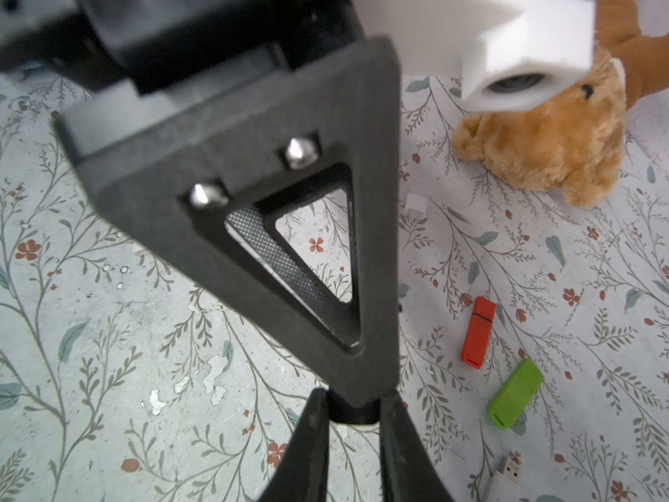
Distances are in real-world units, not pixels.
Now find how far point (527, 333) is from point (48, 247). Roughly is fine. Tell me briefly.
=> approx 40 cm
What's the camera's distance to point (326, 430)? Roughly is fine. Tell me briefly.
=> The camera is 8 cm from point (326, 430).
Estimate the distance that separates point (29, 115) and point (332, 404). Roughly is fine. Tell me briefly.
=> Best guess: 36 cm.
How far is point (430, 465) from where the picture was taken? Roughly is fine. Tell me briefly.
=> It's roughly 6 cm from the lens.
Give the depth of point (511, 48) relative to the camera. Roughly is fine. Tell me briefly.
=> Looks like 6 cm.
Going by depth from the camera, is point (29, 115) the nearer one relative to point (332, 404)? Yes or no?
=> No
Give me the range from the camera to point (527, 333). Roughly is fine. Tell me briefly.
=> It's roughly 24 cm from the lens.
